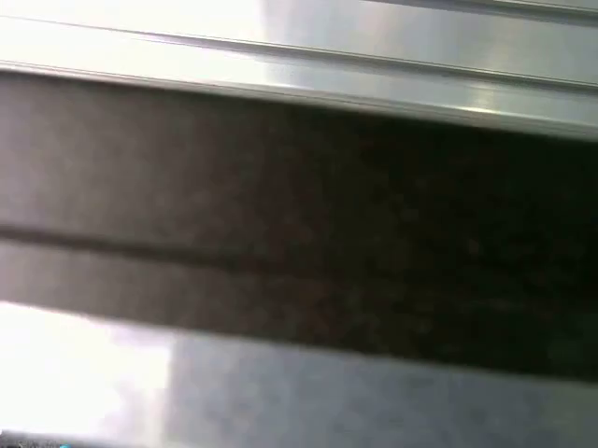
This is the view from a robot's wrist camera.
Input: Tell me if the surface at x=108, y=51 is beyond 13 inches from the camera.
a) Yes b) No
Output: b)
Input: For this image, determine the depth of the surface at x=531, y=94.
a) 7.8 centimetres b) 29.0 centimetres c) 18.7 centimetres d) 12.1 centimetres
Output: c)
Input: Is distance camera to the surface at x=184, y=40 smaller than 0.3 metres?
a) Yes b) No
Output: a)
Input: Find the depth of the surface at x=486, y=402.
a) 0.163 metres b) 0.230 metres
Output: a)
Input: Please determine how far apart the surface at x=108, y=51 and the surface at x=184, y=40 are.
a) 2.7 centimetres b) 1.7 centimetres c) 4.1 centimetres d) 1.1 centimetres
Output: c)
